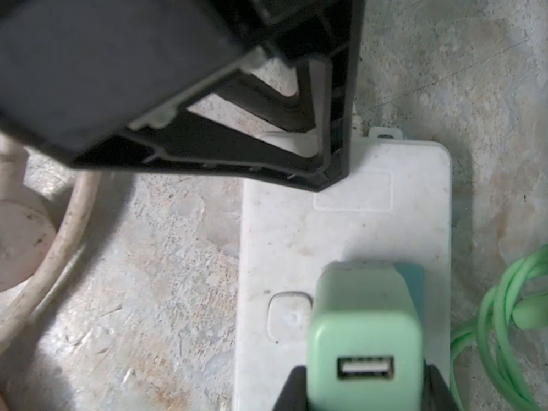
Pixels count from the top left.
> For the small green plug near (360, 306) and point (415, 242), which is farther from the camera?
point (415, 242)
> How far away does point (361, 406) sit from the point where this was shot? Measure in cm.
8.1 cm
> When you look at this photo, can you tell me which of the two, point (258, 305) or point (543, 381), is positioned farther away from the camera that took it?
point (543, 381)
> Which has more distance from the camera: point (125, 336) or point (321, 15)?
point (125, 336)
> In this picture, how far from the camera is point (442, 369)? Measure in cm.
12.7 cm
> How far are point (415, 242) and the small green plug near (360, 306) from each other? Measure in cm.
5.6 cm
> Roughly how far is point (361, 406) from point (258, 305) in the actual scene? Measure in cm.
6.0 cm
